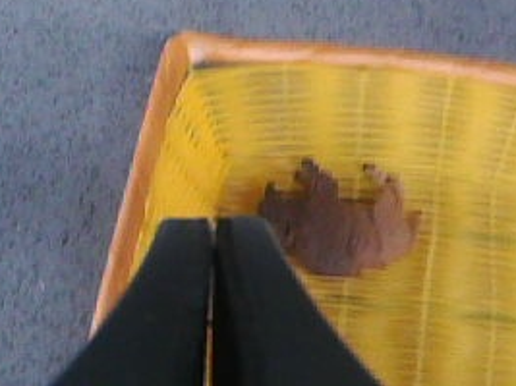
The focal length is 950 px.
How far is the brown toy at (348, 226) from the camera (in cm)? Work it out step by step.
True size: about 6.4 cm
Edge pixels: (305, 161), (376, 267)
Size in the image = sqrt((376 - 305)^2 + (267 - 161)^2) = 128 px
Distance from the camera = focal length * true size / size in the image = 950 * 6.4 / 128 = 47.5 cm
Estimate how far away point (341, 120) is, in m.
0.509
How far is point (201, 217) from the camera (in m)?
0.512
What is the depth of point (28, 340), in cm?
47.0
